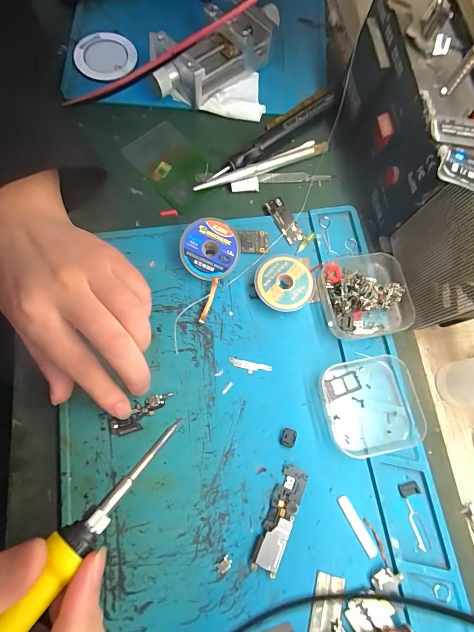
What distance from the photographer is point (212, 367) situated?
0.236 metres

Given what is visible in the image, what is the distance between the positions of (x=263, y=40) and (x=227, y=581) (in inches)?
17.08

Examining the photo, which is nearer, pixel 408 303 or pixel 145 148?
pixel 408 303

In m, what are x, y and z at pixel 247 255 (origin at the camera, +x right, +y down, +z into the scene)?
(0.008, -0.049, 0.263)

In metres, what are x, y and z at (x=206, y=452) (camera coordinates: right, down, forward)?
(-0.021, 0.095, 0.219)

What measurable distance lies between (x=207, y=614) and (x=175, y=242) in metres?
0.257

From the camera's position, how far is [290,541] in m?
0.206

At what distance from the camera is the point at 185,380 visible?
231 mm

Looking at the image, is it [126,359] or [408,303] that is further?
[408,303]

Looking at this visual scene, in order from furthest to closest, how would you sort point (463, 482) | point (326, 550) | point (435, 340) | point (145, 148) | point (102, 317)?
1. point (145, 148)
2. point (435, 340)
3. point (463, 482)
4. point (326, 550)
5. point (102, 317)

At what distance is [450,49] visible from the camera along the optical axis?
0.723 ft

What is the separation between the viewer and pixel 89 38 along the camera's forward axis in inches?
12.17

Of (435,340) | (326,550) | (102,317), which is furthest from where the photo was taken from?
(435,340)

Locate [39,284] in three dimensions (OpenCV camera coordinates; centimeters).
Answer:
(-11.6, -1.8, 18.4)

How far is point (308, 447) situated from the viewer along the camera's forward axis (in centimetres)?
22.4

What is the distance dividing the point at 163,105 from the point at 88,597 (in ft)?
1.177

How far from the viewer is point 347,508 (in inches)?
8.42

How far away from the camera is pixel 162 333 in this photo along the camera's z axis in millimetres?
241

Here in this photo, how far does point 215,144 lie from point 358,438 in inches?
10.66

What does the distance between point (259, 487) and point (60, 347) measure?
15.8cm

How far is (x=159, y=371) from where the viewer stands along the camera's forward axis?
23.2 centimetres

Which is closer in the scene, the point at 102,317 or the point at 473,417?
the point at 102,317

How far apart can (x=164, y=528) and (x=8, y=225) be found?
22.4 centimetres
